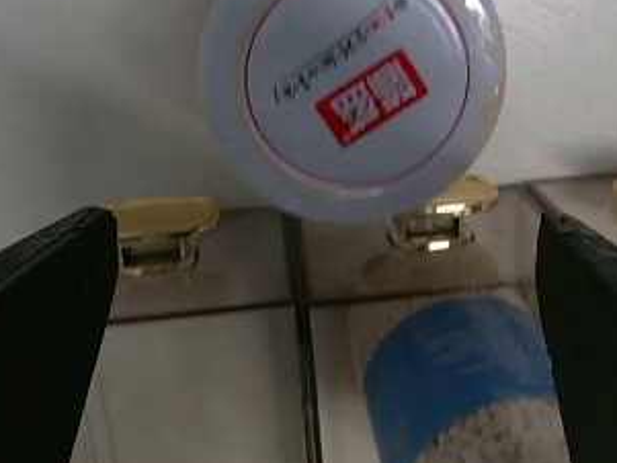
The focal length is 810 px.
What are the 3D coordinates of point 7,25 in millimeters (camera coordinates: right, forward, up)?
(-89, 237, 61)

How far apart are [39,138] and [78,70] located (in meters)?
0.025

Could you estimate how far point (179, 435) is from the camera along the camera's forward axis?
0.964 feet

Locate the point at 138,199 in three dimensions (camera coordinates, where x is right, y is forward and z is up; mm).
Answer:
(-54, 261, 11)

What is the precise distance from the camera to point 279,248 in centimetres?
23.4

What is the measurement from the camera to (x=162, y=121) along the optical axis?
252mm

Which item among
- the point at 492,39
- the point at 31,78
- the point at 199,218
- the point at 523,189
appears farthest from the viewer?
the point at 523,189

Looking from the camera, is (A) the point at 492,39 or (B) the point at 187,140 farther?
(B) the point at 187,140

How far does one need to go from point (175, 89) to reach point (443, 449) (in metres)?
0.133

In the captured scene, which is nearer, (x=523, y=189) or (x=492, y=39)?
(x=492, y=39)

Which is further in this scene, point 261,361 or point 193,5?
point 261,361

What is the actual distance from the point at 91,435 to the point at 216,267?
0.101m

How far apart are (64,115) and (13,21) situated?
3.2 centimetres

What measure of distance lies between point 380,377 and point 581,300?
0.116m

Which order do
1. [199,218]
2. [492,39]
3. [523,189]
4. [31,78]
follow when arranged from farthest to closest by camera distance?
[523,189] > [31,78] > [199,218] > [492,39]

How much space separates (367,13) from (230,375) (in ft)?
0.549

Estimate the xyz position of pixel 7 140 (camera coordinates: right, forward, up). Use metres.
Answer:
(-0.093, 0.251, 0.028)

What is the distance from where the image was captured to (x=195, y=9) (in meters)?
0.240

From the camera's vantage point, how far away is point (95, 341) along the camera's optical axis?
14.4cm

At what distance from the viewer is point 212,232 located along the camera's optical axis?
248mm

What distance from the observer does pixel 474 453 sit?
0.176 m

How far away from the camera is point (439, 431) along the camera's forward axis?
0.189 metres

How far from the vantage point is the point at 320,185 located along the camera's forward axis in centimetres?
16.6
